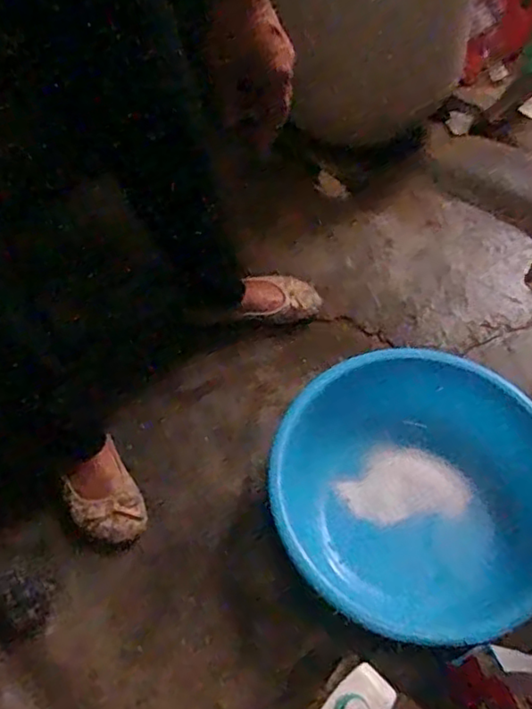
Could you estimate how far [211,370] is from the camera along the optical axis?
1031 millimetres

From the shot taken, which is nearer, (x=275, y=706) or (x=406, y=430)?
(x=275, y=706)

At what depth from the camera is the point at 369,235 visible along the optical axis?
45.36 inches

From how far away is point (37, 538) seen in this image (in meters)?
0.858

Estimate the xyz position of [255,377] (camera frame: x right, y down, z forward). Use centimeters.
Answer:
(-1.6, 3.6, 102.9)

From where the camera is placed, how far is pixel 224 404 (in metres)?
1.019

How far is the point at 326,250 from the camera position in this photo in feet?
3.731

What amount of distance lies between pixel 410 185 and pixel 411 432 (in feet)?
1.647

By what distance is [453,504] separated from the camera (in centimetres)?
90.2

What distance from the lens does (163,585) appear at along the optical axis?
2.916 ft

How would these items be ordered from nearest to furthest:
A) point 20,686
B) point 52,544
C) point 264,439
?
point 20,686 → point 52,544 → point 264,439

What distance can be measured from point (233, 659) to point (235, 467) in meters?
0.263

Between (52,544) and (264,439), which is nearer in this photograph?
(52,544)

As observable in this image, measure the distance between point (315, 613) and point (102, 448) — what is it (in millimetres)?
371

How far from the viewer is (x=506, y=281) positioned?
1086 millimetres

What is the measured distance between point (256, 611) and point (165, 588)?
129mm

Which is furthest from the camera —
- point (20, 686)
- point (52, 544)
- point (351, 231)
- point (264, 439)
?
point (351, 231)

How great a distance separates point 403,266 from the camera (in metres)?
1.126

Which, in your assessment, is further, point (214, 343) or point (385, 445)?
point (214, 343)

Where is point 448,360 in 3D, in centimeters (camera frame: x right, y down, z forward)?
(26.9, 0.8, 93.4)

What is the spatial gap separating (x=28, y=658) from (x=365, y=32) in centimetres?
99.9

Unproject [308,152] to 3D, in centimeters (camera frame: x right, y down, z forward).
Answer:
(8.0, -38.1, 117.0)

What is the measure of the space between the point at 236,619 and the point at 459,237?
2.434 feet
